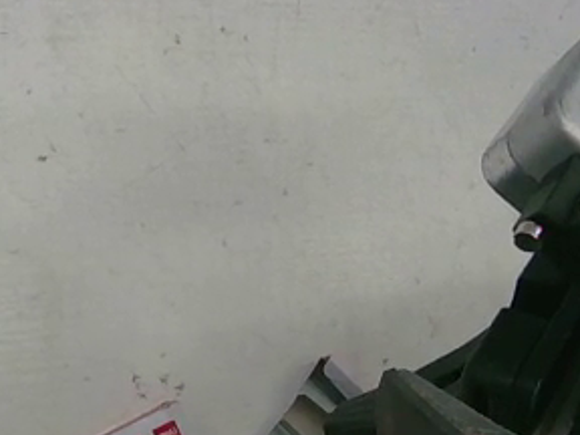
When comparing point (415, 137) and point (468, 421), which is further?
point (415, 137)

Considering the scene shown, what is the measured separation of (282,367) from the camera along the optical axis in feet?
1.106

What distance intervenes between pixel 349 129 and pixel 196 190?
3.41 inches

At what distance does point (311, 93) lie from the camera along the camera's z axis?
382mm

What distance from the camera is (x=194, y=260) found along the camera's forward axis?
1.087 feet

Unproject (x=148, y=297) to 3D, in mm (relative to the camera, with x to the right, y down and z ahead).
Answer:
(-58, 32, 318)

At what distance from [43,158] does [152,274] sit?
0.211 ft

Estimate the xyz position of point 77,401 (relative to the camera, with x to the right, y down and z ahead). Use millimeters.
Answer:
(-81, 71, 293)

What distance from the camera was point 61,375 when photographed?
29.3 centimetres

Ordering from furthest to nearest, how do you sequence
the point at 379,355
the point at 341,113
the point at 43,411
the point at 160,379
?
the point at 341,113 > the point at 379,355 > the point at 160,379 > the point at 43,411

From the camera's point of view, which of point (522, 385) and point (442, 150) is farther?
point (442, 150)

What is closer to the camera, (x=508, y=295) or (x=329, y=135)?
(x=329, y=135)

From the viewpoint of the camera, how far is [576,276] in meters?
0.172

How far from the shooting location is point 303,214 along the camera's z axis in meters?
0.362

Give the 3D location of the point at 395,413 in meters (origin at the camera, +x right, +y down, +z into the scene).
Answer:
(0.018, 0.034, 0.136)

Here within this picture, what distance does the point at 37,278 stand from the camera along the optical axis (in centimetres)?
29.9

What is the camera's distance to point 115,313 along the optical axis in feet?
1.016

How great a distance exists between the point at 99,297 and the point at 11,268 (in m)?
0.036

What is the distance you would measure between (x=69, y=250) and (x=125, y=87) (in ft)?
0.251

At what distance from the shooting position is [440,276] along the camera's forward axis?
1.272ft

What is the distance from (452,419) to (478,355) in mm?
77

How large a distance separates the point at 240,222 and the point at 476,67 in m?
0.167

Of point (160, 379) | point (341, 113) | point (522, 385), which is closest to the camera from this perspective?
point (522, 385)
